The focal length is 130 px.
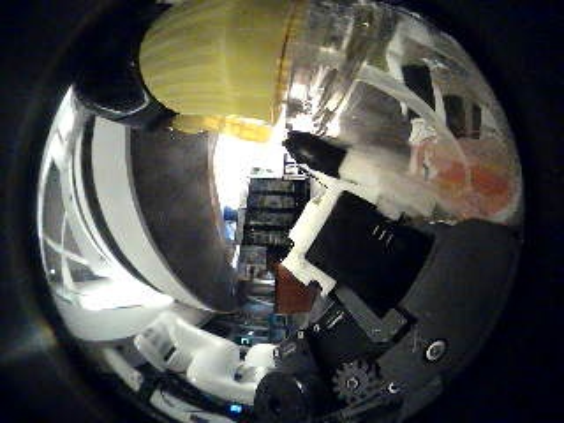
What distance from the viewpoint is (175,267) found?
5.302ft
